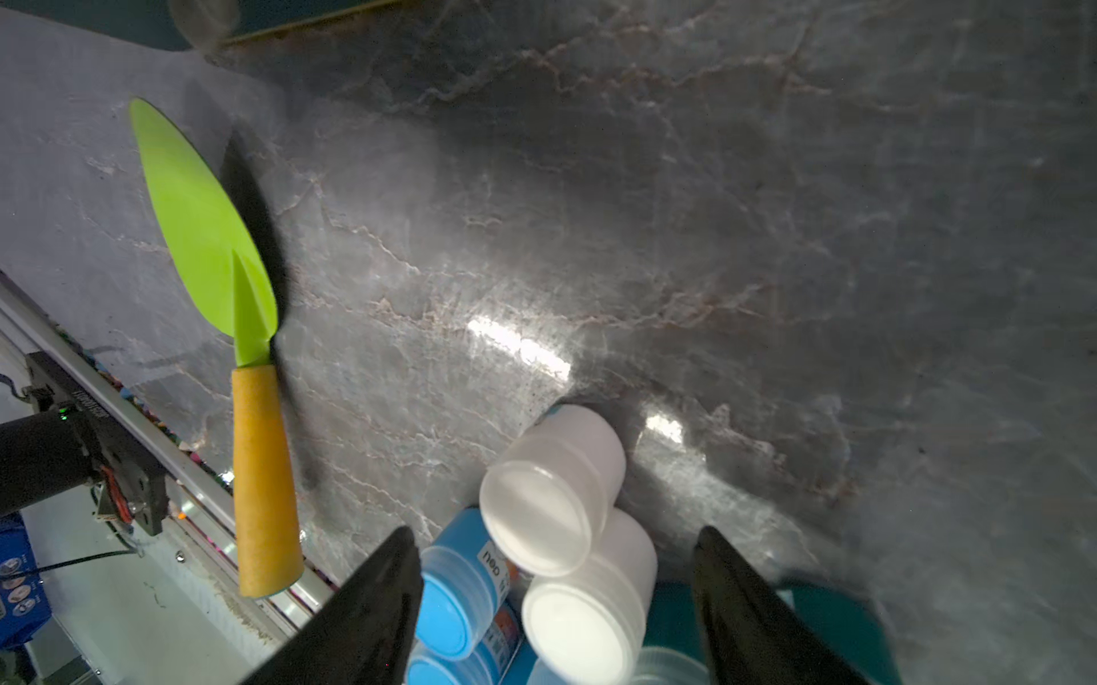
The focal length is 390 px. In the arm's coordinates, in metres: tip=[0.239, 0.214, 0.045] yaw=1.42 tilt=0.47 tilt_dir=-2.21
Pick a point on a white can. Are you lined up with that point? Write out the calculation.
White can: at (550, 488)
Spot straight below the gripper: (558, 541)
Error right in the picture ≈ -0.003 m
Error up in the picture ≈ 0.014 m
Picture right, in the arm's axes = (cos(yaw), sin(yaw)) = (cos(1.42), sin(1.42)) = (0.150, 0.989)
Picture up, in the arm's axes = (-sin(yaw), cos(yaw)) = (-0.989, 0.150)
Move = error right * picture right + error up * picture up = -0.003 * (0.150, 0.989) + 0.014 * (-0.989, 0.150) = (-0.014, -0.001) m
Target = tip + move = (0.239, 0.214) + (-0.014, -0.001) = (0.225, 0.213) m
Distance to move = sqrt((-0.014)^2 + (-0.001)^2) = 0.014 m
Lined up (within 0.02 m)? 0.014 < 0.02, so yes
